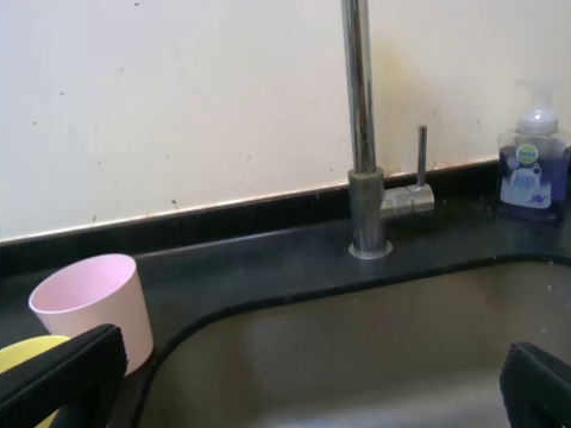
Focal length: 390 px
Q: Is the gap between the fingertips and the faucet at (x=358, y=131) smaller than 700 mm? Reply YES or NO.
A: YES.
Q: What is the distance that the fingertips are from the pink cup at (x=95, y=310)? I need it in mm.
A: Around 249 mm.
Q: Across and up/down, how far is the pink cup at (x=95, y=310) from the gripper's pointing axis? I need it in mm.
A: Left 164 mm and down 122 mm.
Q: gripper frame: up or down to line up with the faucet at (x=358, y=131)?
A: Down.
